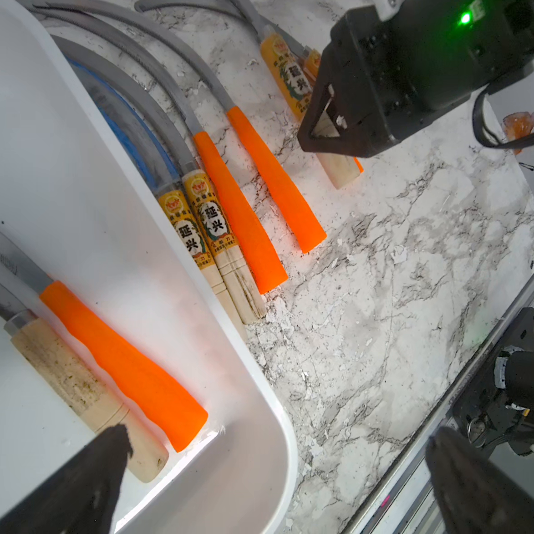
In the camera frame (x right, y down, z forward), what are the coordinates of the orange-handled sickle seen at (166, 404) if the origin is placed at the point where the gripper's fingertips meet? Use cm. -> -7.9, 4.7, 13.3
